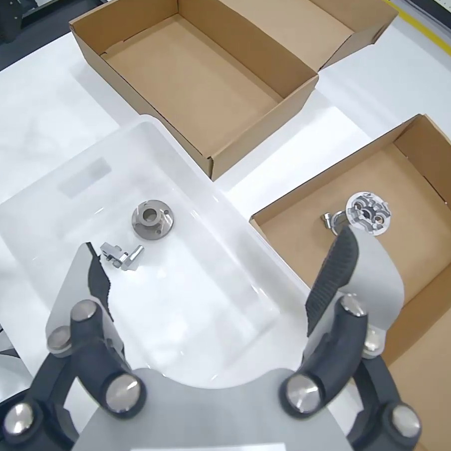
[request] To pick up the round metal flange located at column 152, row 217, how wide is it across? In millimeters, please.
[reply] 56 millimeters, roughly.
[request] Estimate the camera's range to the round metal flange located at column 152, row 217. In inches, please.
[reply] 13 inches.
